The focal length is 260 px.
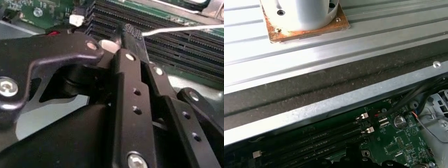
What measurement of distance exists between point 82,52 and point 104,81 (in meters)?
0.017

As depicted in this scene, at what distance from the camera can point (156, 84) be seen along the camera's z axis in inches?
4.63

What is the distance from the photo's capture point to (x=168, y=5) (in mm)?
163

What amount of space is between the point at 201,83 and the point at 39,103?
5.77 inches

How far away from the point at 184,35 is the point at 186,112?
0.095 m

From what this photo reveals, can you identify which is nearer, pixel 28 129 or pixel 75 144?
pixel 75 144

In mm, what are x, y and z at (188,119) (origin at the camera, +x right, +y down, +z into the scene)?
(27, 13, 95)

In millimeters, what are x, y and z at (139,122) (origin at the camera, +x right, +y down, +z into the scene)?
(8, 12, 80)

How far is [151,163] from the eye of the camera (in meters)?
0.068

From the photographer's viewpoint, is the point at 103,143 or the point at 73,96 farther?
the point at 73,96

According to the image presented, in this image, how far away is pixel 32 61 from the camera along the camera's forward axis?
0.087m

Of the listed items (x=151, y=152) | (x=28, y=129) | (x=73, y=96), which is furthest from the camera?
(x=28, y=129)

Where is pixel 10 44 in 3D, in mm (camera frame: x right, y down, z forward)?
(-36, -14, 88)

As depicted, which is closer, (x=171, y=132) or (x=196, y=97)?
(x=171, y=132)

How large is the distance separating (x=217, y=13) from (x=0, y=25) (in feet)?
0.569

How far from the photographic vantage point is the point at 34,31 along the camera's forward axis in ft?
0.718

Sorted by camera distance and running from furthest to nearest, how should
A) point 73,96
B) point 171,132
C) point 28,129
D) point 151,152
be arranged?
1. point 28,129
2. point 73,96
3. point 171,132
4. point 151,152

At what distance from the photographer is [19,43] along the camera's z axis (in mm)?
92

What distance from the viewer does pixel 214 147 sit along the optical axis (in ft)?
0.347

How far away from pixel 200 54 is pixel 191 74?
23 millimetres

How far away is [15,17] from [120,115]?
6.75 inches

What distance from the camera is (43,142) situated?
6.8 cm

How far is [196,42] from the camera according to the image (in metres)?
0.182
